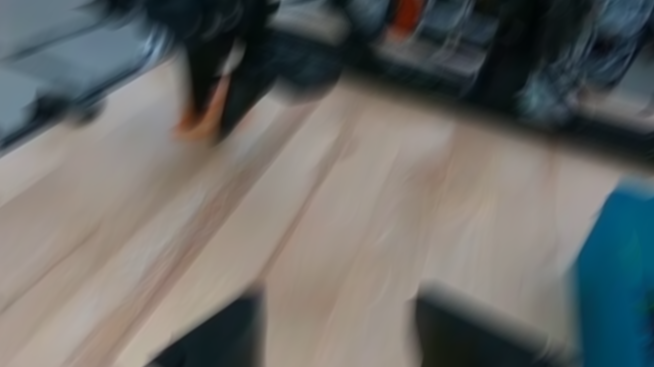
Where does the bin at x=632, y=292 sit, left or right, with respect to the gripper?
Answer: right
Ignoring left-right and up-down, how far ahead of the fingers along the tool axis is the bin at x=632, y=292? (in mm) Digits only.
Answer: 122
